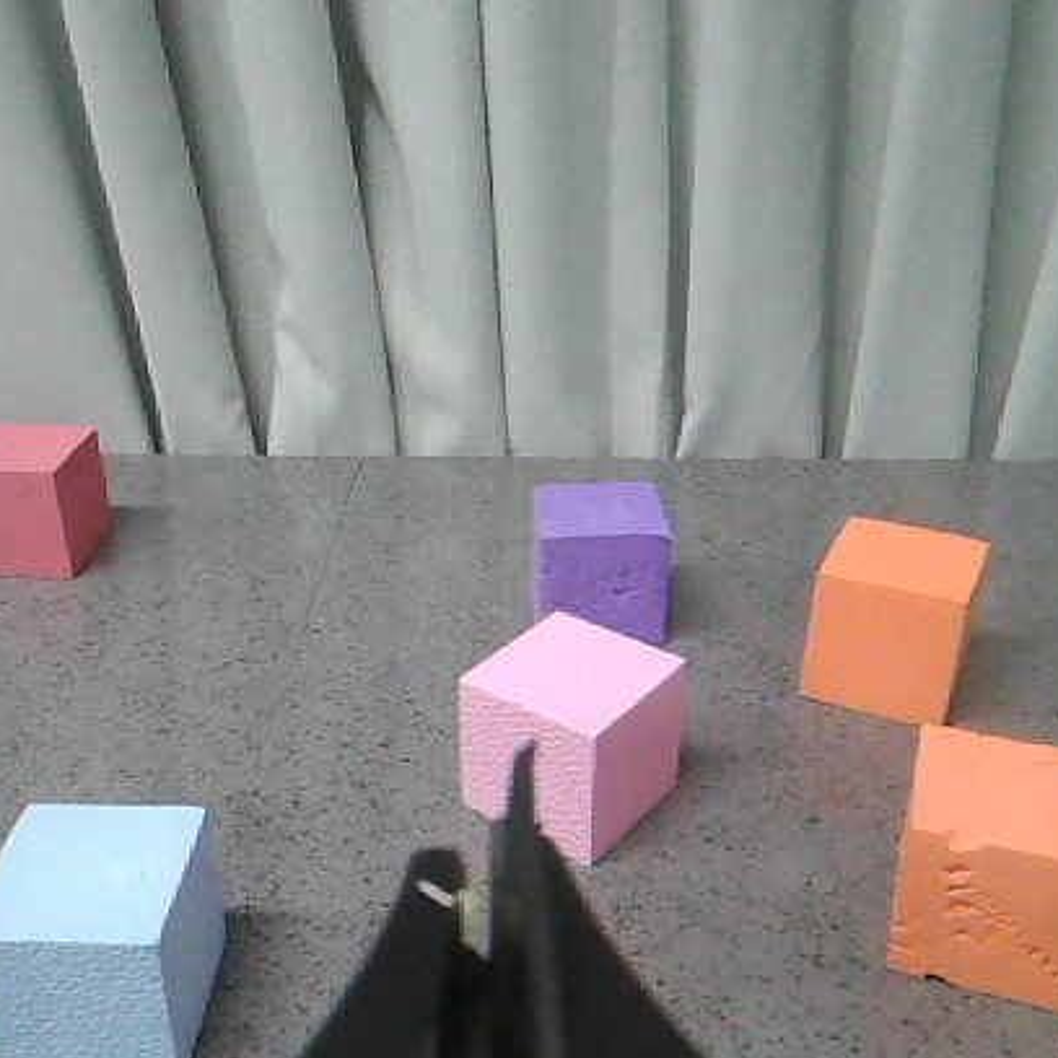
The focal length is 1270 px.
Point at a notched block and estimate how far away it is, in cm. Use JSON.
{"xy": [1017, 857], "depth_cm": 38.5}
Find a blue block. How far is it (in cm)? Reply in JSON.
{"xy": [89, 940], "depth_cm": 35.9}
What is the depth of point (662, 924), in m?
0.442
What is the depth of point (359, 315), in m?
0.744
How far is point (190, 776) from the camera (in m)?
0.516
